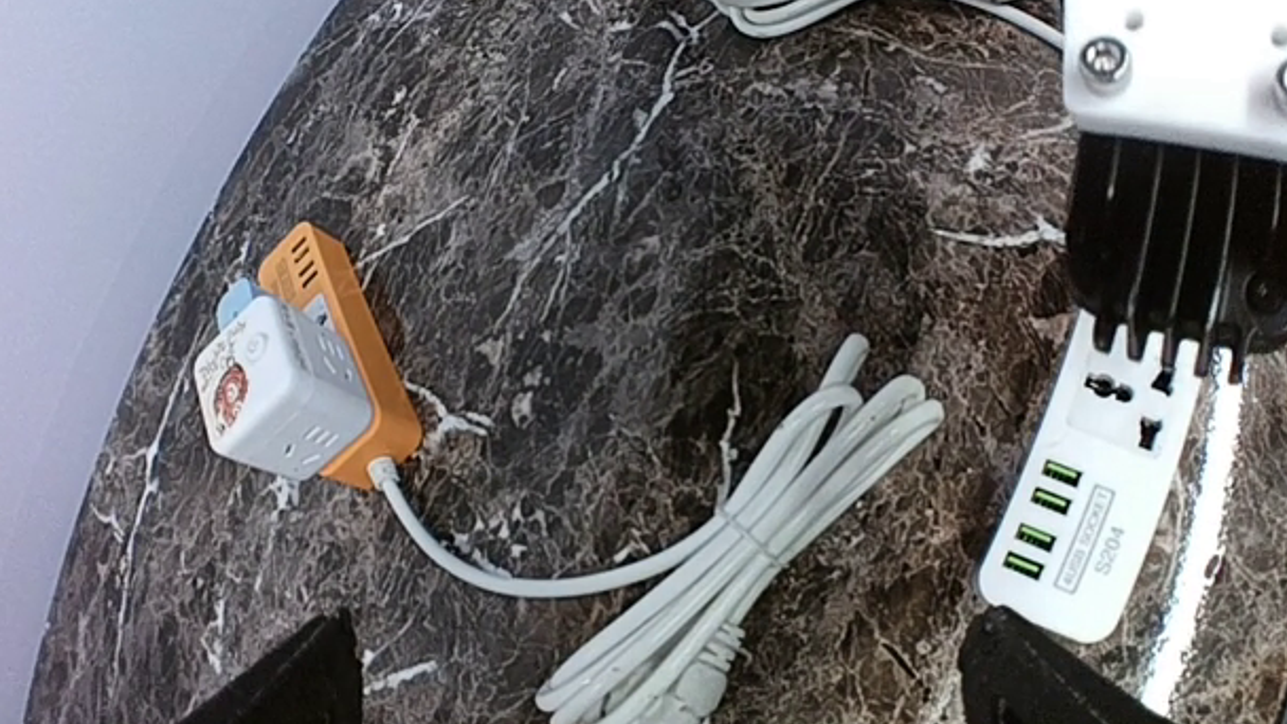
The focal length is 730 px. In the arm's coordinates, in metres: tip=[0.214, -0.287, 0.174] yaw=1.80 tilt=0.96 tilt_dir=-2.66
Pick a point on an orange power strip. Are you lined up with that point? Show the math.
Orange power strip: at (305, 267)
Spot straight below the gripper: (834, 643)
Error right in the picture ≈ -0.260 m
Error up in the picture ≈ 0.191 m
Picture right, in the arm's axes = (cos(yaw), sin(yaw)) = (cos(1.80), sin(1.80)) = (-0.227, 0.974)
Picture up, in the arm's axes = (-sin(yaw), cos(yaw)) = (-0.974, -0.227)
Move = error right · picture right + error up · picture up = -0.260 · (-0.227, 0.974) + 0.191 · (-0.974, -0.227) = (-0.127, -0.297) m
New position = tip + move = (0.214, -0.287) + (-0.127, -0.297) = (0.087, -0.584) m
Length of the move = √((-0.127)² + (-0.297)²) = 0.323 m
Lined up (within 0.02 m)? 0.323 ≥ 0.02, so no
